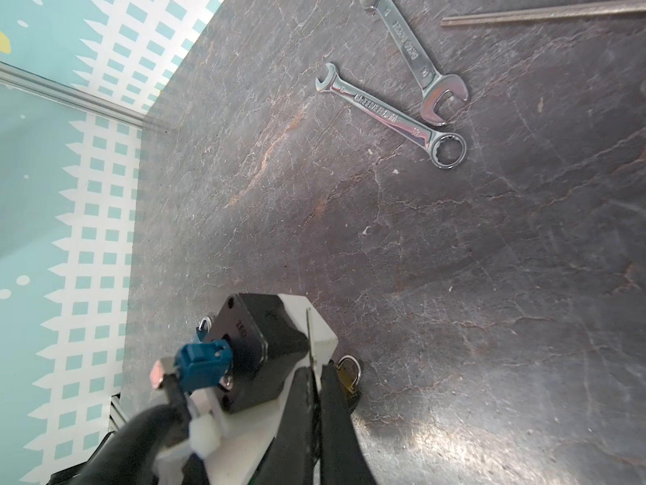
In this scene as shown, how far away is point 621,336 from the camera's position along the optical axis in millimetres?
123

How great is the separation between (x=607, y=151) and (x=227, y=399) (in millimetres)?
194

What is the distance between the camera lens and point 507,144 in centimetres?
15.5

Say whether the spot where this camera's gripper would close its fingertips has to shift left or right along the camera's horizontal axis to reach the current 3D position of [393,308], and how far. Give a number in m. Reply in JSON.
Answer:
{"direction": "right", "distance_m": 0.053}

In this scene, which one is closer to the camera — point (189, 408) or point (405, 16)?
point (189, 408)

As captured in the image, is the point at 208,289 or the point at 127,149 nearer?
the point at 208,289

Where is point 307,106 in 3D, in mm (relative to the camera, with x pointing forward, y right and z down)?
(274, -17, -132)

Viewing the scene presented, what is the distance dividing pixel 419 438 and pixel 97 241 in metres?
0.868

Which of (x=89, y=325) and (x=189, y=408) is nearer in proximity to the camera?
(x=189, y=408)

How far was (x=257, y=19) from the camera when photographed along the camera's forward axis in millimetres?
356

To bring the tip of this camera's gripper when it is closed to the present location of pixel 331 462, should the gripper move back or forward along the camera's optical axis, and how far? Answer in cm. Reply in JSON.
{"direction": "back", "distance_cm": 3.7}

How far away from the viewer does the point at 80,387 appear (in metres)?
0.668

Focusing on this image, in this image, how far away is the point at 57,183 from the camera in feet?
2.190

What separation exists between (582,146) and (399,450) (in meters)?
0.196

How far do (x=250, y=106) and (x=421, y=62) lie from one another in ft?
0.776

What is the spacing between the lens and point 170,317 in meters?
0.478

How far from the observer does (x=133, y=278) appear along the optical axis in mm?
674

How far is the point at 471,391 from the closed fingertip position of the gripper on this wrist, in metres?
0.113

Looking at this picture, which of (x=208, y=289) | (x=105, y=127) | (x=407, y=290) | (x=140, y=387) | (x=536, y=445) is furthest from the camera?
(x=105, y=127)

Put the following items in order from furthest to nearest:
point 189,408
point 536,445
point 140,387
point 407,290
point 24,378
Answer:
point 24,378
point 140,387
point 407,290
point 536,445
point 189,408

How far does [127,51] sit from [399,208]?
0.728 metres

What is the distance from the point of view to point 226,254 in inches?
14.28

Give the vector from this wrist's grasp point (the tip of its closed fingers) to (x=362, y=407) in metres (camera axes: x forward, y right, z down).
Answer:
(0.110, 0.032, 0.067)

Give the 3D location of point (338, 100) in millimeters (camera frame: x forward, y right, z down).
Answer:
(246, 14, -123)

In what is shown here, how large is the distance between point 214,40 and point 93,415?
861 mm

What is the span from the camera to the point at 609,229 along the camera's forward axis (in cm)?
12.7

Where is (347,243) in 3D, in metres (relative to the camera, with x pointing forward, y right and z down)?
(0.227, 0.020, 0.000)
